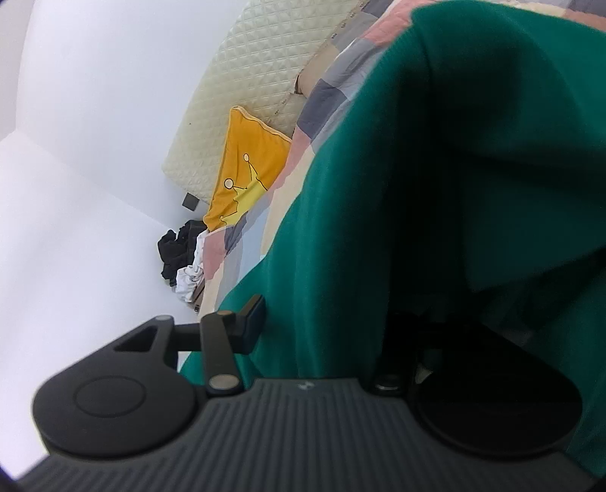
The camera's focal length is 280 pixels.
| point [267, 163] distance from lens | 102.5 centimetres |
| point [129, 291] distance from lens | 133.9 centimetres |
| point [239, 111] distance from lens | 104.1 centimetres |
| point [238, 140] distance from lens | 107.6 centimetres |
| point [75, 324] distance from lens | 101.0 centimetres |
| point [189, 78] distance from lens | 107.3 centimetres |
